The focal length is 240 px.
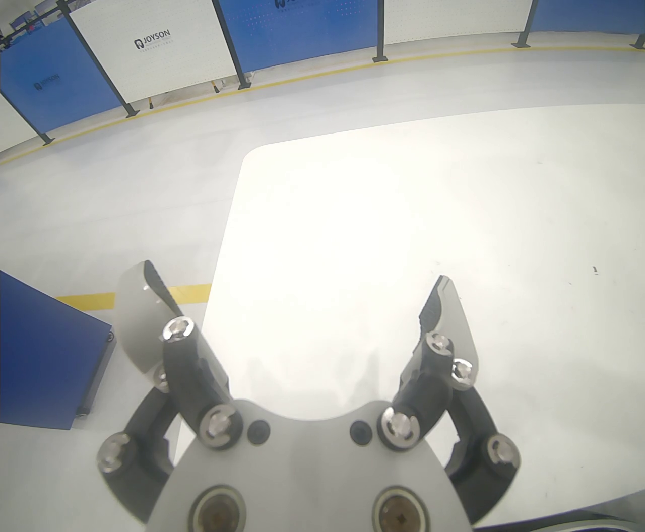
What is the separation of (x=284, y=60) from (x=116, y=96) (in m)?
2.228

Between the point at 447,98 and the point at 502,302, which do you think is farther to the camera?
the point at 447,98

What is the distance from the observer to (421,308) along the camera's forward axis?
273 millimetres

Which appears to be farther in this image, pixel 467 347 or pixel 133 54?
pixel 133 54

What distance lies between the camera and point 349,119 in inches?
76.83

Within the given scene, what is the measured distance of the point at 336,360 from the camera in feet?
0.839

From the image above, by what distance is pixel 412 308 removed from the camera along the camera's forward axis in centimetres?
27.3

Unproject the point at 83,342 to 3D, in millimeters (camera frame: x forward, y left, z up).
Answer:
(1001, 1011, -341)

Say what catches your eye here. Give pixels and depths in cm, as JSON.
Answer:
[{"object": "panels", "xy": [302, 25], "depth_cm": 232.0}]

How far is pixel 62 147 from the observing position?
9.493 ft

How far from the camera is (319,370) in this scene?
254 mm

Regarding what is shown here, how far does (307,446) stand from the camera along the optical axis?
0.186 feet

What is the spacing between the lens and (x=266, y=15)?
2.235 m

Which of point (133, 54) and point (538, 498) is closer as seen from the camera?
point (538, 498)

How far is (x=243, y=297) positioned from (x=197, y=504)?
0.280 metres

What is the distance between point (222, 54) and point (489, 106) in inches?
107.33

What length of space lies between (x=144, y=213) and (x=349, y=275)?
6.301ft

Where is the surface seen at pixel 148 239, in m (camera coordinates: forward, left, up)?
(1.532, 1.069, 0.167)
